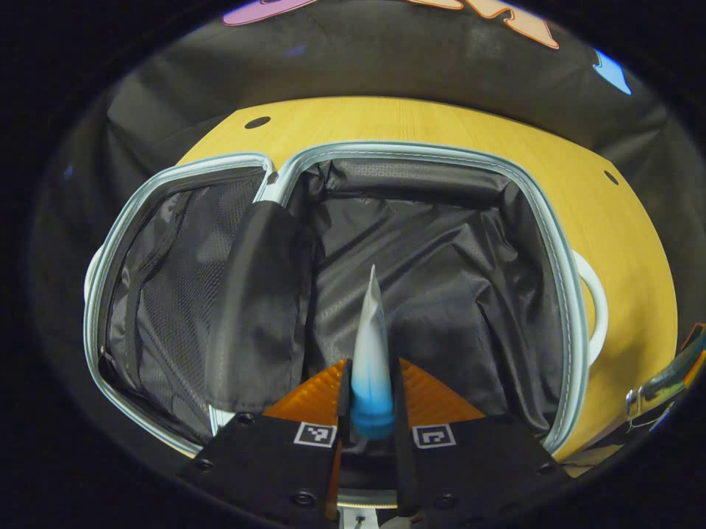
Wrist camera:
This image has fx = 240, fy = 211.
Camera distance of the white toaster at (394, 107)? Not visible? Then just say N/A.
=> N/A
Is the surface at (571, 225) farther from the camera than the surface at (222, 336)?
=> Yes.
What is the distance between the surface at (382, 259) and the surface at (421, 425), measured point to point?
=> I'd say 15.2 cm.
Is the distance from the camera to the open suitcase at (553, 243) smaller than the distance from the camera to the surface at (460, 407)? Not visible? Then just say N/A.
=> No.
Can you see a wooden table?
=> Yes.
